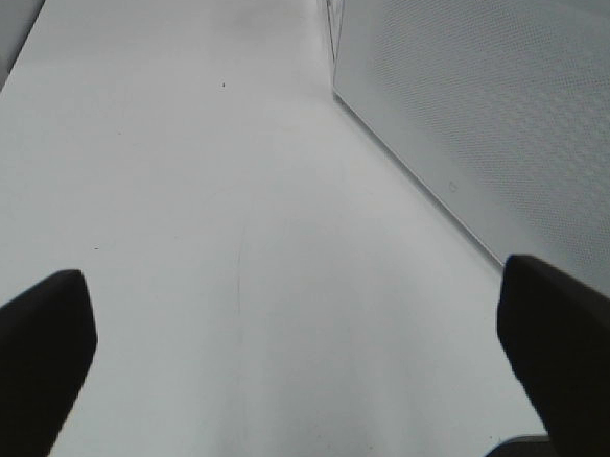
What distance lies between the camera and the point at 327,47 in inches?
23.37

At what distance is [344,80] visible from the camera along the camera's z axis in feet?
1.64

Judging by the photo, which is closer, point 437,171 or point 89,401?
point 89,401

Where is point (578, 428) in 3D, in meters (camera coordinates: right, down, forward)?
(0.051, 0.037, 0.099)

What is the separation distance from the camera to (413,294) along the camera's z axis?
414mm

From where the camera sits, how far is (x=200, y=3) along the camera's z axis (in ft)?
2.06

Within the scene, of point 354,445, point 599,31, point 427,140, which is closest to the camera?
point 599,31

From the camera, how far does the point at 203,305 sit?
0.40m

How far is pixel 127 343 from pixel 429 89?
29.4 centimetres

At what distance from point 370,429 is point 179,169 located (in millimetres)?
274

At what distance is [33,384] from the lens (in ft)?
0.32

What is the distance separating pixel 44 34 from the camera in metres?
0.57

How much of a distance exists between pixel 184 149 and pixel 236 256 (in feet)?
0.43

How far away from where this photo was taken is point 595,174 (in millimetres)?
301

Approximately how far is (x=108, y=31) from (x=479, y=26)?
0.44m

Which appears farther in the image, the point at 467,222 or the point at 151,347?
the point at 467,222

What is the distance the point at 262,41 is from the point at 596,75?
402 millimetres

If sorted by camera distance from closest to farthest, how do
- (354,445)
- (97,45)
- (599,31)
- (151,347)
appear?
(599,31), (354,445), (151,347), (97,45)

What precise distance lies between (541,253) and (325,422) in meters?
0.19

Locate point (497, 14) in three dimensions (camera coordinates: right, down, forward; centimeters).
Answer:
(11.8, -13.1, 31.3)

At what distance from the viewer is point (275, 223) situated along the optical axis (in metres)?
0.44

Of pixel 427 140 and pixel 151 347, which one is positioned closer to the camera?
pixel 151 347

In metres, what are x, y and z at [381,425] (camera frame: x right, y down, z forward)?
(0.051, 0.132, 0.355)
